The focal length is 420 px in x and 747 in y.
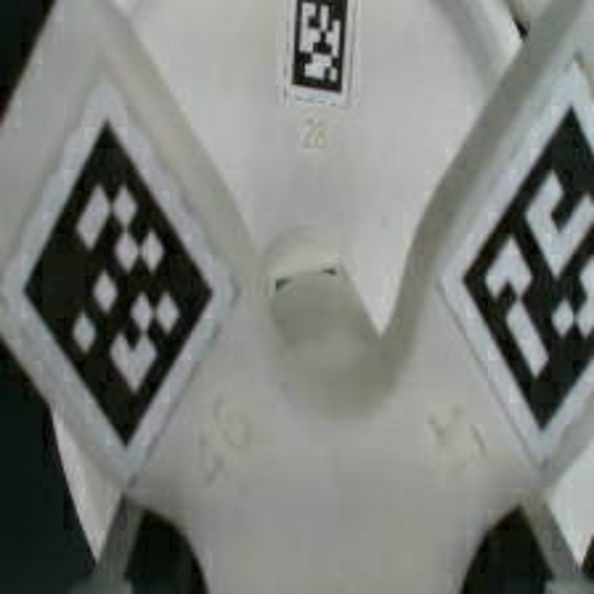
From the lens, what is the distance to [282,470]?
0.066 meters

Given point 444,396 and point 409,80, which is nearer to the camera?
point 444,396

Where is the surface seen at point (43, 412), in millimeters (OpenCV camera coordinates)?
(-110, 29, 180)

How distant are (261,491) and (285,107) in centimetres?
11.8

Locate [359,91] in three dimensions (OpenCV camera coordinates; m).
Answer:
(0.023, -0.046, 0.169)

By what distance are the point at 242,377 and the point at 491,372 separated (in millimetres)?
37

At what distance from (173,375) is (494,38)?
0.148 meters

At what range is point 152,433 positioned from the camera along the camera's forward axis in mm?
64

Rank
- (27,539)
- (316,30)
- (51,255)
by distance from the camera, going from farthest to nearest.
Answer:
(27,539) > (316,30) > (51,255)

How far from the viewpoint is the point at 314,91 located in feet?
0.552

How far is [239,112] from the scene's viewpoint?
0.553ft

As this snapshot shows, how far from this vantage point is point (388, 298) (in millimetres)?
180

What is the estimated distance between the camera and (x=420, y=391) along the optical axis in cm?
6.3

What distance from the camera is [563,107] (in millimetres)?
55

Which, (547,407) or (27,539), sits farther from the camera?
(27,539)

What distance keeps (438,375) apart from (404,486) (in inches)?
0.46

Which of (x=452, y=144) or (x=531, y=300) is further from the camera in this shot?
(x=452, y=144)

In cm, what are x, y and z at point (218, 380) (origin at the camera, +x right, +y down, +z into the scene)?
(-1.2, 0.7, 6.3)

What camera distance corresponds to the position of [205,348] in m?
0.061

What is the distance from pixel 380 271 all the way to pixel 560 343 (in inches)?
4.62

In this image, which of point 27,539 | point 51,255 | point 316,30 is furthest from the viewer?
point 27,539

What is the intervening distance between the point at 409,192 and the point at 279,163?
0.054m

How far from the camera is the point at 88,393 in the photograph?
62 millimetres
